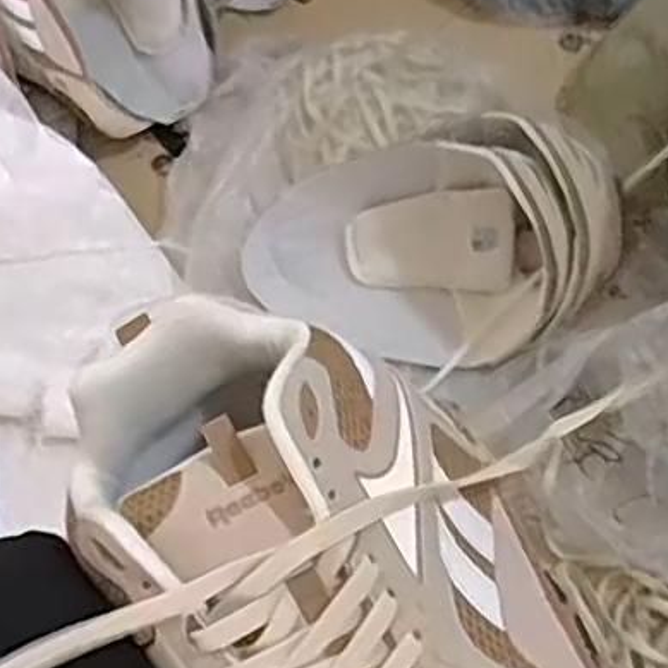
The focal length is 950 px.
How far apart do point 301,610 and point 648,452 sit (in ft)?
1.437

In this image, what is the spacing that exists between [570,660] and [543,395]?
1.225 ft

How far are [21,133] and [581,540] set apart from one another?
543 millimetres

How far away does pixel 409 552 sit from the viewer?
13.06 inches

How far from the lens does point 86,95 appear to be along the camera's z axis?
83.4 cm

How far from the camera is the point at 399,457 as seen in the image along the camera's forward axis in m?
0.348

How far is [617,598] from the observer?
69.6 cm

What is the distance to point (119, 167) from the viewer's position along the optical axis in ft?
2.852

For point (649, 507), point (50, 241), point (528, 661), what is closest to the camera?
point (528, 661)

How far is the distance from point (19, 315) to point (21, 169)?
13.6 cm

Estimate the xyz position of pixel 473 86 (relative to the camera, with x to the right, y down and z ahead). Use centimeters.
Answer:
(12.1, -21.1, 82.2)

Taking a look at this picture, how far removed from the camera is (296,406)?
12.94 inches

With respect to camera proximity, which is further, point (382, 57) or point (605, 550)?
point (382, 57)

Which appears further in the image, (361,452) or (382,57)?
(382,57)

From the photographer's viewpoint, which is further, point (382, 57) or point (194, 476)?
point (382, 57)

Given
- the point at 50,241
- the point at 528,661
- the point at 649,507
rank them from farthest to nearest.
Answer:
1. the point at 50,241
2. the point at 649,507
3. the point at 528,661

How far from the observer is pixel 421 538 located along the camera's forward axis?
0.337m

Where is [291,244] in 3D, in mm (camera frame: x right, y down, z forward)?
(-33, -70, 767)

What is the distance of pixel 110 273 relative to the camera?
76.4cm

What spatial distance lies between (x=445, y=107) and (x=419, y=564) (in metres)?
0.544

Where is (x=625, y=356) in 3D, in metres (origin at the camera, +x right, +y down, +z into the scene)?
(0.210, 0.017, 0.675)

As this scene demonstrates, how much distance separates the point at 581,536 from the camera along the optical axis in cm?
69.4

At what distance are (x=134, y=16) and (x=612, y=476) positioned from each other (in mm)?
587
